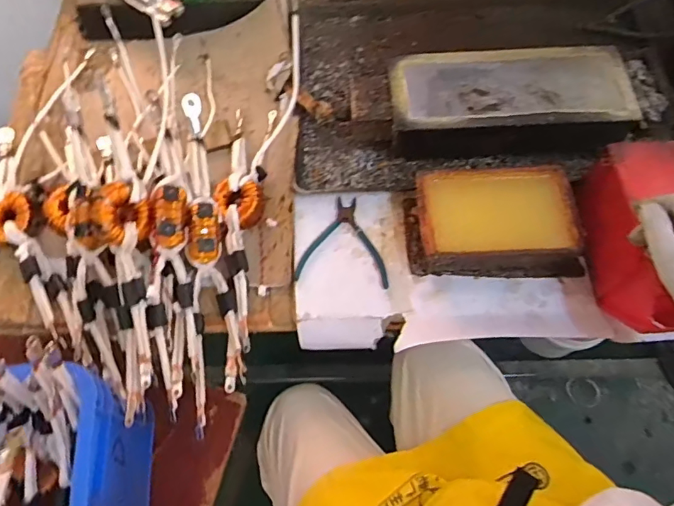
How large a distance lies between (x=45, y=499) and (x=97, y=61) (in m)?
0.717

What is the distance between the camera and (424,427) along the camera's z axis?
26.03 inches

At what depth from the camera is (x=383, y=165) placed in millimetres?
759

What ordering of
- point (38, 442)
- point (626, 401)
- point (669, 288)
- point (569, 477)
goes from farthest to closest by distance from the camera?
point (626, 401) → point (38, 442) → point (569, 477) → point (669, 288)

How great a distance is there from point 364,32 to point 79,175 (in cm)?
54.1

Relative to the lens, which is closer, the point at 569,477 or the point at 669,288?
the point at 669,288

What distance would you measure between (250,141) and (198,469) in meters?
0.511

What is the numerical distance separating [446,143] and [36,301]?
2.584 ft

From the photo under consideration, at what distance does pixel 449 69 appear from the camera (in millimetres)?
729

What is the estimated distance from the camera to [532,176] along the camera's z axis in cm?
65.4

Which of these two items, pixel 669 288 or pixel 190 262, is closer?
pixel 669 288

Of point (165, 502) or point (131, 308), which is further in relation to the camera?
point (165, 502)

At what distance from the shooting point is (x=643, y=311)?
63.0cm

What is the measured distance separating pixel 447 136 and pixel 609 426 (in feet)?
3.170

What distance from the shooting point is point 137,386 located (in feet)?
2.059

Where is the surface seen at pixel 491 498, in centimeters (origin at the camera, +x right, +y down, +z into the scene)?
(15.7, 24.9, 49.6)

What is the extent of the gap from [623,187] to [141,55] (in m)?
0.828

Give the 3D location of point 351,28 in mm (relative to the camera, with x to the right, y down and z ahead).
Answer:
(26, -408, 888)

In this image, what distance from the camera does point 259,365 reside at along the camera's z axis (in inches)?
52.29

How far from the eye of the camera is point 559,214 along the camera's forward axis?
0.644 m

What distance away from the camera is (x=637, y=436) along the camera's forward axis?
1.315 meters

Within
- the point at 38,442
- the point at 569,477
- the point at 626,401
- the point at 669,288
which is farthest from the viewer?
the point at 626,401

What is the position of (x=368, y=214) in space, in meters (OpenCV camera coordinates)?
(0.046, -0.056, 0.721)
